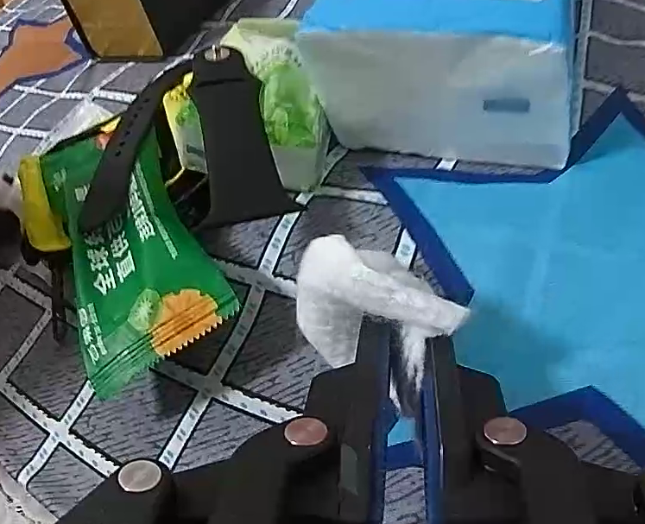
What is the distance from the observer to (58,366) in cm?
17.9

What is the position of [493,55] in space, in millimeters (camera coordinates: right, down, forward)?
(50, -61, 143)

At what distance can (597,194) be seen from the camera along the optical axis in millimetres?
157

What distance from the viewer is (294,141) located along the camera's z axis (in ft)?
0.58

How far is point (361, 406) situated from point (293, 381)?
64 mm

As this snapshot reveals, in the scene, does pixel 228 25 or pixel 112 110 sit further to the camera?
pixel 228 25

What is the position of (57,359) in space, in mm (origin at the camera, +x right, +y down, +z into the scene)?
(-101, 39, 181)

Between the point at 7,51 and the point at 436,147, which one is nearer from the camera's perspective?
the point at 436,147

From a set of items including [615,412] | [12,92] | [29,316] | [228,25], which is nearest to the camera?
[615,412]

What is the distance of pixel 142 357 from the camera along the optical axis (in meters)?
0.15

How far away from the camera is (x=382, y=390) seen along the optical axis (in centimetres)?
9.5

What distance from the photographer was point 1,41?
0.41 metres

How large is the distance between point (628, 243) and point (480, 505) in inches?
4.25

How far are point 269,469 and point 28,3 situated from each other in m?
0.58

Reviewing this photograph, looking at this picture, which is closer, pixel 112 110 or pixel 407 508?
pixel 407 508

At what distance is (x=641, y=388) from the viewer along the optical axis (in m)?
0.12

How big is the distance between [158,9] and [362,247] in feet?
0.66

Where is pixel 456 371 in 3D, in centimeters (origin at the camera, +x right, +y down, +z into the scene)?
(2.5, 2.1, 9.7)

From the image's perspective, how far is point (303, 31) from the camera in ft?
0.54

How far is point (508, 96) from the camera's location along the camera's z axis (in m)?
0.15

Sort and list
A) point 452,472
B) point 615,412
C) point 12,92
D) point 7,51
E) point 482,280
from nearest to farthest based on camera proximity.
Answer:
point 452,472, point 615,412, point 482,280, point 12,92, point 7,51

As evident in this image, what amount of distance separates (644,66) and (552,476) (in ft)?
0.65

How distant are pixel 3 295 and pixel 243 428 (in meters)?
0.14
